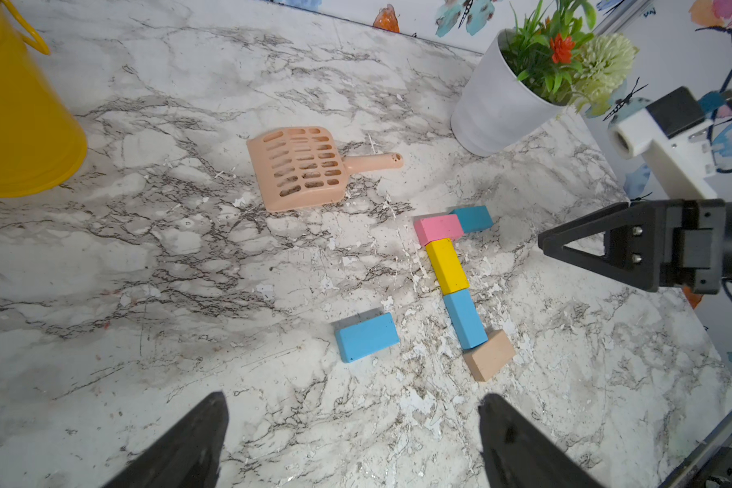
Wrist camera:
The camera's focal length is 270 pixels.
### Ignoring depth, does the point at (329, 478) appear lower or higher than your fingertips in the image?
lower

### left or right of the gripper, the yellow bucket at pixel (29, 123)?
left

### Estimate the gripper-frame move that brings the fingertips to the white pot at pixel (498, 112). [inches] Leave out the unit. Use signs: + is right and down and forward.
(7.8, -2.9, 13.6)

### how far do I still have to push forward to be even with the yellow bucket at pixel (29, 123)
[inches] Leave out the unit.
5.7

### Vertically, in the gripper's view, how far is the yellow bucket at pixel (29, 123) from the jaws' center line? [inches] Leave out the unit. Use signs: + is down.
-3.0

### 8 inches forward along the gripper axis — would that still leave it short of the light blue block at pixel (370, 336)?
no

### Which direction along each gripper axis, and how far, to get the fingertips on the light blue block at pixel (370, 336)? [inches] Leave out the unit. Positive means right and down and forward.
(0.7, 3.9, 5.3)

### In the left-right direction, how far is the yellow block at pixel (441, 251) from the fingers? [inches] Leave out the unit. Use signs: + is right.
4.2

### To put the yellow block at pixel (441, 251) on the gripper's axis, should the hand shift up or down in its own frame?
down

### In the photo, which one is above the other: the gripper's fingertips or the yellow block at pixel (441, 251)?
the yellow block at pixel (441, 251)

